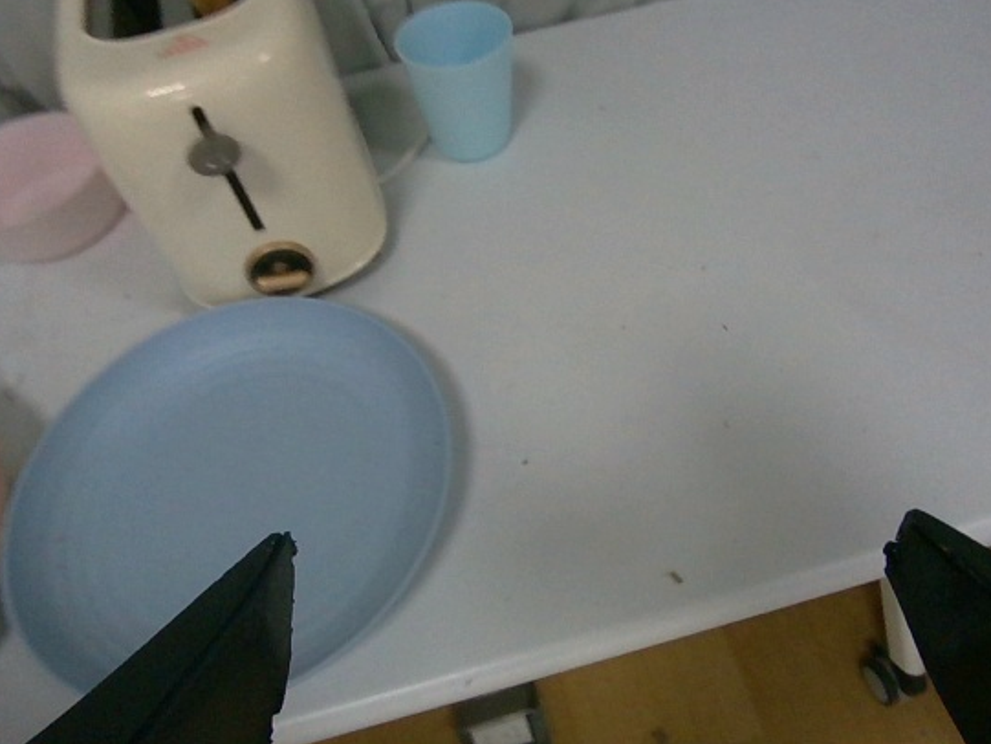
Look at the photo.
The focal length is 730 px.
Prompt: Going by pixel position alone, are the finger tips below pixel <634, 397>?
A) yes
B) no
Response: A) yes

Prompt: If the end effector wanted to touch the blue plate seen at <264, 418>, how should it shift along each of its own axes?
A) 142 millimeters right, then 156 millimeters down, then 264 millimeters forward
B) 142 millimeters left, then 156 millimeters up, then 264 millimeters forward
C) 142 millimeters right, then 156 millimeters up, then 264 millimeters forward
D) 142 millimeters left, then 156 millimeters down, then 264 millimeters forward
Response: D) 142 millimeters left, then 156 millimeters down, then 264 millimeters forward

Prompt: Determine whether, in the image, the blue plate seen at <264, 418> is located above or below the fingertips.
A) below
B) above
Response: B) above

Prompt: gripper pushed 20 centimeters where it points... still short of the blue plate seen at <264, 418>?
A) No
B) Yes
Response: B) Yes

